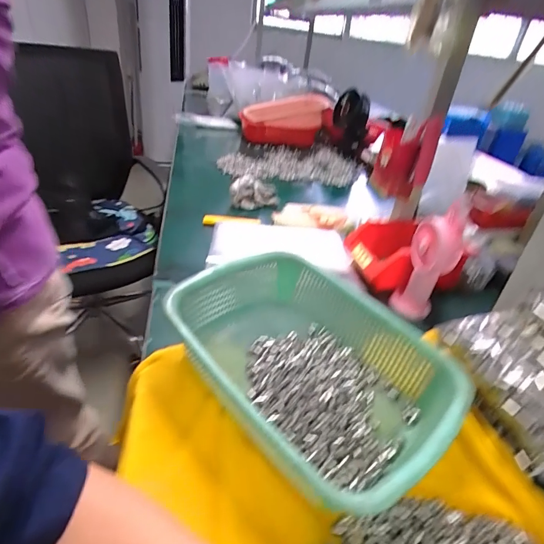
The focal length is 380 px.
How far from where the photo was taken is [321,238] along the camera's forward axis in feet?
2.597

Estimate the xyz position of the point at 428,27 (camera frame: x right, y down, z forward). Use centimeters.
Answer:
(23.3, -36.4, 56.5)

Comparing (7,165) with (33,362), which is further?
(33,362)

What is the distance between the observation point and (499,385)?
0.364 m

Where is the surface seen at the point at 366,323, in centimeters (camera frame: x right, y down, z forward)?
(11.7, 6.3, 46.9)

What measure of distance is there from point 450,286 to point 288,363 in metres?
0.389

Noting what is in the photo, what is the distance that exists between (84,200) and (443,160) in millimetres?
1113

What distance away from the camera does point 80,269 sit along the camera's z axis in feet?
3.757

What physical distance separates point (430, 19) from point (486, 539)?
0.649m

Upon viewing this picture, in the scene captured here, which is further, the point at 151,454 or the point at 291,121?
the point at 291,121

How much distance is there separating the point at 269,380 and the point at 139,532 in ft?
0.656

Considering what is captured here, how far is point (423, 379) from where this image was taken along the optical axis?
42.6 centimetres

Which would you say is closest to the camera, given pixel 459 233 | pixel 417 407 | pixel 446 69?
pixel 417 407

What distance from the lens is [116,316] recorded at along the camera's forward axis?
1.539m

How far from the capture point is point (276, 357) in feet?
1.479

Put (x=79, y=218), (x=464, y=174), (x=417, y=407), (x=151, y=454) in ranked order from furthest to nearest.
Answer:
(x=79, y=218)
(x=464, y=174)
(x=417, y=407)
(x=151, y=454)

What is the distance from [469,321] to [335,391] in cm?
17.6

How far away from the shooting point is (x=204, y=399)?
0.399m

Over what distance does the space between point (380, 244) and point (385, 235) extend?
19mm

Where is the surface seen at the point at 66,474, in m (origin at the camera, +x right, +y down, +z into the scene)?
(-0.141, 0.139, 0.260)

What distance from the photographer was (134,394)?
1.326 feet

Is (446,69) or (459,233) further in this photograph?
(446,69)

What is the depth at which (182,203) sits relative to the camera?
3.539 ft
